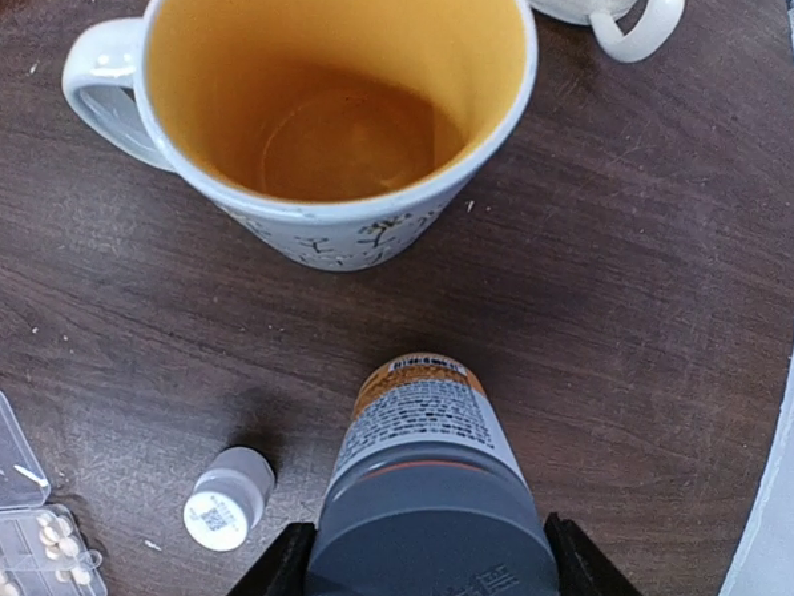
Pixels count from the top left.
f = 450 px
Input: Based on the image, should the gripper go right or left to line up with the cream mug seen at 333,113?
Output: left
Input: To reach the white cap seen at 224,510, which vertical direction in the picture must the cream mug travel?
Output: down
Input: Which side of the gripper jaws is the white cap seen at 224,510 on in the image, right or left?
Output: left
